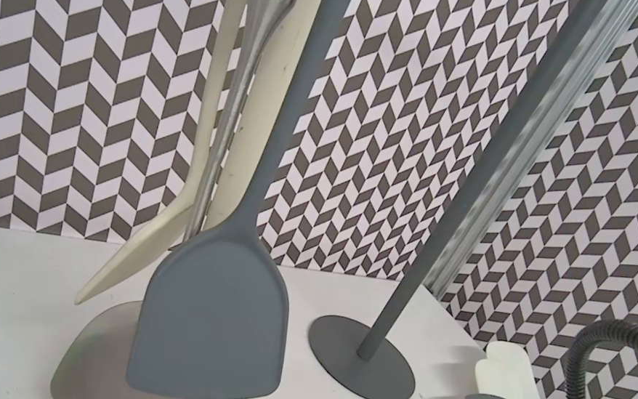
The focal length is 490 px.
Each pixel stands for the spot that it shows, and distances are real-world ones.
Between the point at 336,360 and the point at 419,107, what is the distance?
1.107ft

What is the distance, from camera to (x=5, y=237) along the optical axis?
451mm

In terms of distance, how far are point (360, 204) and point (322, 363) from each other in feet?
0.881

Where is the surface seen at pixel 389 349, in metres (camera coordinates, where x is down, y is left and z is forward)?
(0.178, -0.087, 0.603)

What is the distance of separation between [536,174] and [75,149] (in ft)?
2.267

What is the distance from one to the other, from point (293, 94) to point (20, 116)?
328 mm

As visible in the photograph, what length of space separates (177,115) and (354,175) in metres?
0.268

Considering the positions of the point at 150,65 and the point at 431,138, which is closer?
the point at 150,65

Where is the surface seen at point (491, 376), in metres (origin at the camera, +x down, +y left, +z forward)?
(0.201, -0.205, 0.591)

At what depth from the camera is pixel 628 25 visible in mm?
796

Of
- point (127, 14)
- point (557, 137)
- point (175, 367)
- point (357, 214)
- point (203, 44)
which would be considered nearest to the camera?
point (175, 367)

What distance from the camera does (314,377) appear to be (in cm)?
49.6

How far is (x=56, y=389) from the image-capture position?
0.294 m

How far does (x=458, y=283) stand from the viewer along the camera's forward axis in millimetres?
911

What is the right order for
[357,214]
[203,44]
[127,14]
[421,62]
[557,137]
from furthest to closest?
1. [557,137]
2. [357,214]
3. [421,62]
4. [203,44]
5. [127,14]

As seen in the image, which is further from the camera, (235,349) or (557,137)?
(557,137)

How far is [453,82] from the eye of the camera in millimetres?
715

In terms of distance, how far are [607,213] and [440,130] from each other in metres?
0.257

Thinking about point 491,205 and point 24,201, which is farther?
point 491,205

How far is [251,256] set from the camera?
10.63 inches

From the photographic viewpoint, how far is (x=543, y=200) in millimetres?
835

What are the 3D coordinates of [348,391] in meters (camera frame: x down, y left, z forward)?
(0.194, -0.033, 0.505)

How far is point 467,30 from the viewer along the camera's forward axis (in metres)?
0.683
